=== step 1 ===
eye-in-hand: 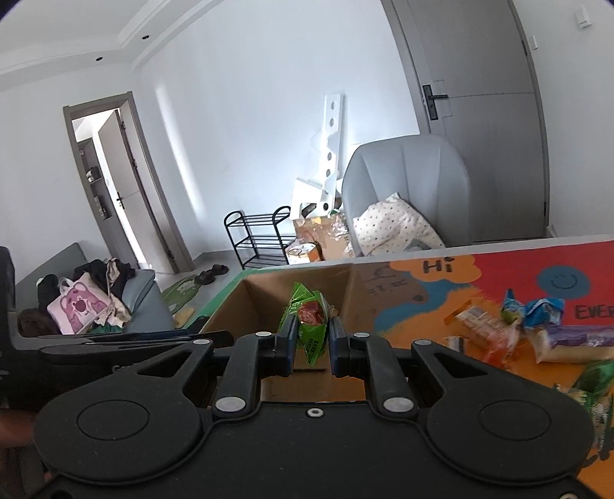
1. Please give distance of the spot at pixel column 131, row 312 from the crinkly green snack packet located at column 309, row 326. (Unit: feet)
5.5 feet.
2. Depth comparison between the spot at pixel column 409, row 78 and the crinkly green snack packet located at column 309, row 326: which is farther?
The spot at pixel column 409, row 78.
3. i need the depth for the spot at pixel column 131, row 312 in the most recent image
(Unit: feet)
4.6 feet.
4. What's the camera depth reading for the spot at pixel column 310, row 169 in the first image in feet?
6.8 feet.
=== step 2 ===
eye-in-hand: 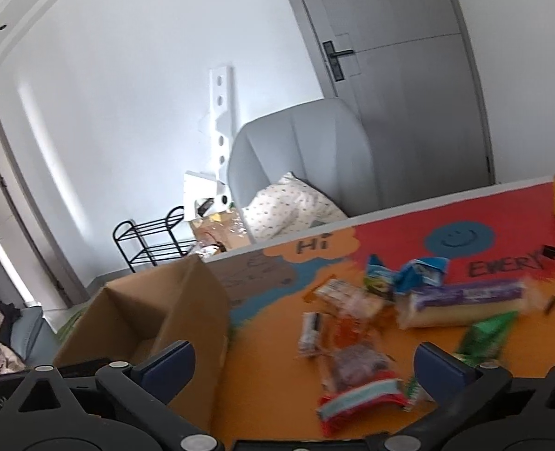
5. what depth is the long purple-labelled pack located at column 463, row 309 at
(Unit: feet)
0.9 feet.
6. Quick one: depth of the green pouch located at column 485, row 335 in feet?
0.7 feet.
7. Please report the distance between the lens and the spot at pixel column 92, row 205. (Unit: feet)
8.3 feet.
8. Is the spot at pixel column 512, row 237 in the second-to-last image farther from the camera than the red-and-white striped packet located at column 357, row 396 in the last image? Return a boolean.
True
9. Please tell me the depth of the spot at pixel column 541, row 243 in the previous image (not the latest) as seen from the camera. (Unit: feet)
1.3 feet.
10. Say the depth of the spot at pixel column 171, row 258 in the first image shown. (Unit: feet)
9.5 feet.
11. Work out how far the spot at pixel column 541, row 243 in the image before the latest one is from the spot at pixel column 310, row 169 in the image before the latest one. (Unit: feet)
6.0 feet.
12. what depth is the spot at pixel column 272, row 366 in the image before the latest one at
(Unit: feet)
0.3 feet.
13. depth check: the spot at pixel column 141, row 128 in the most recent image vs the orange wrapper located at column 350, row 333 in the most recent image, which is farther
The spot at pixel column 141, row 128 in the most recent image.
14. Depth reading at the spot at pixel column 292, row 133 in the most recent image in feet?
3.7 feet.
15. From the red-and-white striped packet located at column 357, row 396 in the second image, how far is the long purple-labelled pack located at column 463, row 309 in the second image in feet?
0.4 feet.
